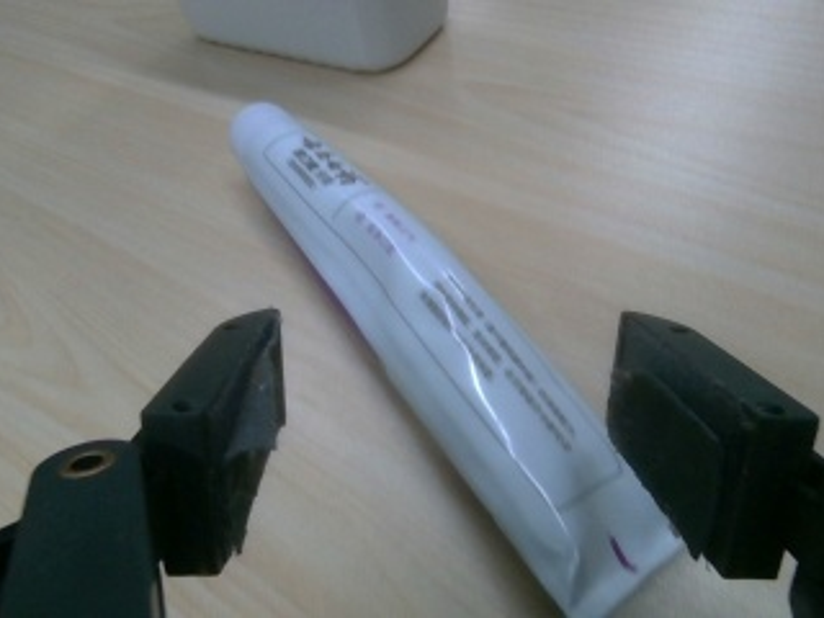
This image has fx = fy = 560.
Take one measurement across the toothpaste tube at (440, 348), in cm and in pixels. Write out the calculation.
Physical size ≈ 3.2 cm
Endpoints: (394, 384), (497, 307)
Apparent size = √((497 − 394)² + (384 − 307)²) = 129 px
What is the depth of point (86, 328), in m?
0.192
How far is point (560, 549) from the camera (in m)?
0.108
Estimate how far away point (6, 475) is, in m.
0.162
